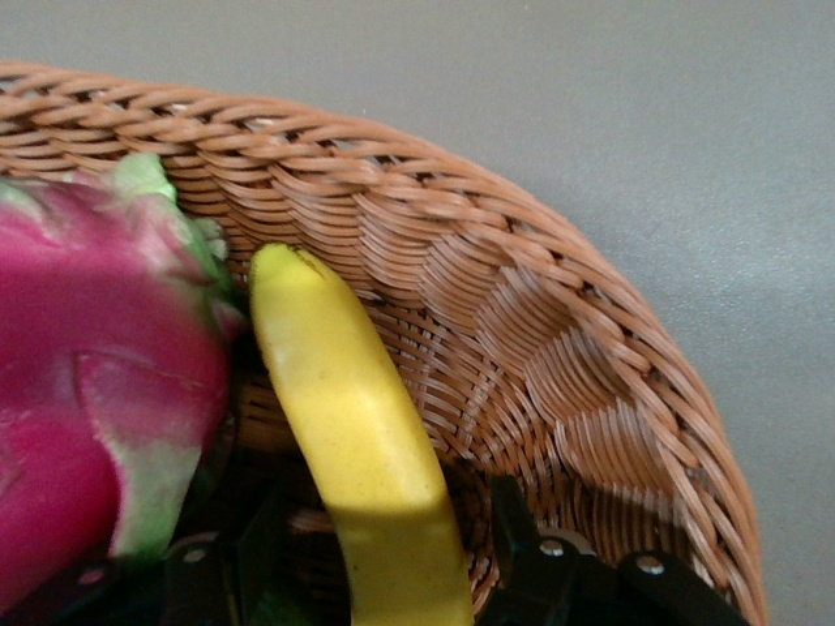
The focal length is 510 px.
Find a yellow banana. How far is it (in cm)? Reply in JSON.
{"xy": [352, 431], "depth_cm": 13.8}
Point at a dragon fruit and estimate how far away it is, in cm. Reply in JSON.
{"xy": [78, 391], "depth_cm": 10.6}
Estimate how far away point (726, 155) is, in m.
0.174
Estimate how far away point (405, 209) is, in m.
0.127
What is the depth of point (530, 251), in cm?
11.7
